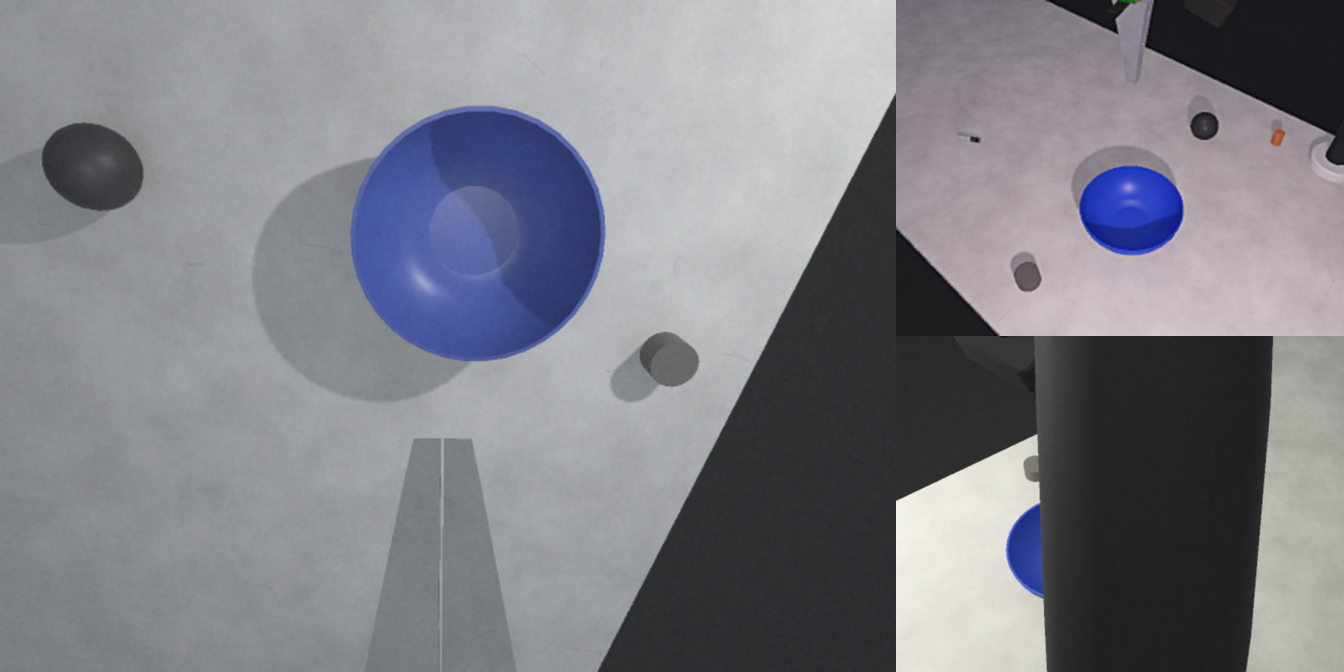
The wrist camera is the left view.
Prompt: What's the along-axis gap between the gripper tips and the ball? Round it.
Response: Roughly 23 cm ahead of the tips.

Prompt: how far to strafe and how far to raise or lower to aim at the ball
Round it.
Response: The offset is 22 cm to the left and 6 cm up.

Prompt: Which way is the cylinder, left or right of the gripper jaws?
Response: Right, as far as I can tell.

